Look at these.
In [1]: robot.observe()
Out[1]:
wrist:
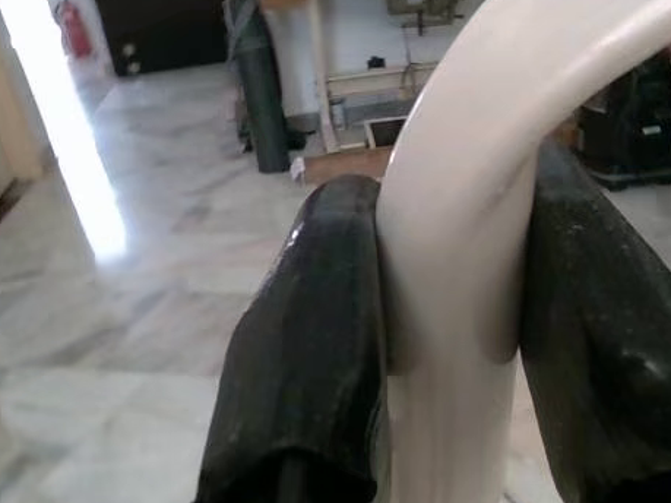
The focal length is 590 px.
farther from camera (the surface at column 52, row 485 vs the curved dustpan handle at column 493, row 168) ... surface at column 52, row 485
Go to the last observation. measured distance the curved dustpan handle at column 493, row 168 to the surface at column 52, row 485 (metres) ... 1.247
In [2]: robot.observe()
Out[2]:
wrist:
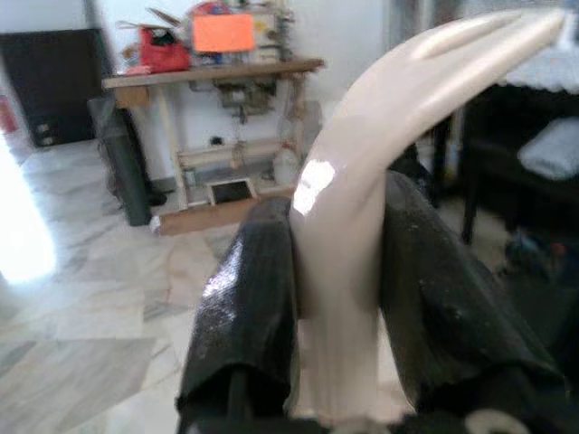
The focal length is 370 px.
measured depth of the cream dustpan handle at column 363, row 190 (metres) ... 0.065
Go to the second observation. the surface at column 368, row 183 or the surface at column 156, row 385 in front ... surface at column 368, row 183
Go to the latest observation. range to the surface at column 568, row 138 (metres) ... 1.046
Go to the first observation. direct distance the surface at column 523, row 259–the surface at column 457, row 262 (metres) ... 0.009
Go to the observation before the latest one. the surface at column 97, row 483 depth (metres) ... 1.106
